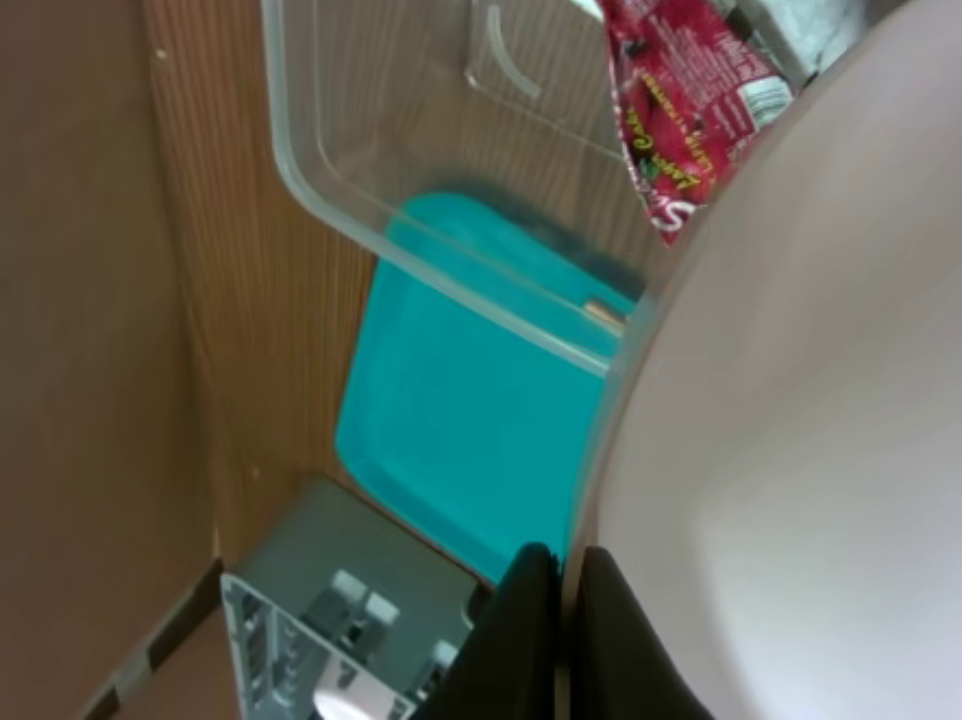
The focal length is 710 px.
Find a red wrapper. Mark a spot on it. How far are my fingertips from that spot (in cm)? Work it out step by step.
Where the fingertips would meet: at (560, 584), depth ≈ 9.5 cm
Red wrapper: at (701, 90), depth ≈ 23.4 cm
Forward = object depth - fingertip depth = 23.4 - 9.5 = 13.9 cm
Right of the fingertips ≈ 4.7 cm
Down from the fingertips ≈ -11.3 cm
Straight-line distance = √(forward² + right² + down²) = √(13.9² + 4.7² + (-11.3)²) = 18.5 cm
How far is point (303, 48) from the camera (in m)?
0.21
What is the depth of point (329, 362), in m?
0.48
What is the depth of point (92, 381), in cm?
50.2
